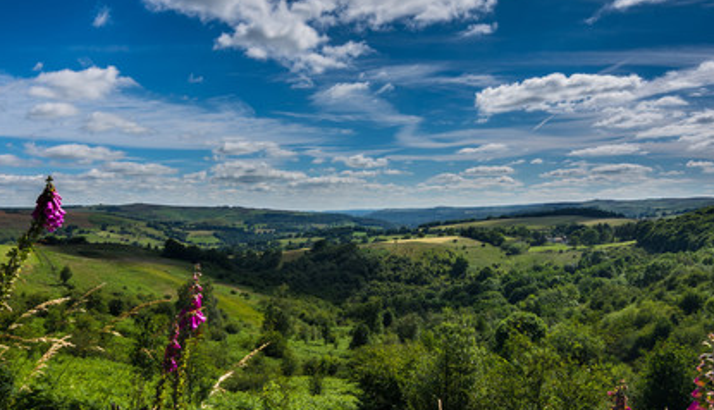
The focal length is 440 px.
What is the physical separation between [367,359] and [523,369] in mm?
14263

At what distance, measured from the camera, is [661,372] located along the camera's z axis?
40.4 metres

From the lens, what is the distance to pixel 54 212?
7.96 ft

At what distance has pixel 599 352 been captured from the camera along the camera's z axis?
4390 centimetres

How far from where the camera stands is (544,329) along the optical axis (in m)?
63.8

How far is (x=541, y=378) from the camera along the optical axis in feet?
52.0

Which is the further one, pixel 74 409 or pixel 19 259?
pixel 74 409

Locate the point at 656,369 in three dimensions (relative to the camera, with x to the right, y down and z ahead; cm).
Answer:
(2701, 1523, 4062)

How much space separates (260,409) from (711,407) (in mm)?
14625

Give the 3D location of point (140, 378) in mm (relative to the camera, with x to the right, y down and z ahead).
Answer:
(-1456, 1165, 2716)

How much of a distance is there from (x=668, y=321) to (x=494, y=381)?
71.1 m

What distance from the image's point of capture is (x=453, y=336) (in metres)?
21.0

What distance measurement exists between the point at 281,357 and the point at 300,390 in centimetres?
2402

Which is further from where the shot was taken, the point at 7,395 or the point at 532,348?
the point at 532,348

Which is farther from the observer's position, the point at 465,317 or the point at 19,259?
the point at 465,317

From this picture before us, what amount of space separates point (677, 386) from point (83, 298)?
49.9 m

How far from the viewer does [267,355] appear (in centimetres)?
4737

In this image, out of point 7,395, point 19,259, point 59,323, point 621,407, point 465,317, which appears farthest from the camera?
point 465,317

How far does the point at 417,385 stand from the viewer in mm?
20821

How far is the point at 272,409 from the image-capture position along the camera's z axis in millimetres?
11634

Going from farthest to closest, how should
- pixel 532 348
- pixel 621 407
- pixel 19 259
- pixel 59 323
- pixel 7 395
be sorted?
pixel 532 348 → pixel 7 395 → pixel 621 407 → pixel 59 323 → pixel 19 259

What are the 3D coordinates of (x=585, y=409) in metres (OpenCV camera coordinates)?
(7.94, 7.23, 15.31)

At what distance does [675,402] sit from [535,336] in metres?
24.0
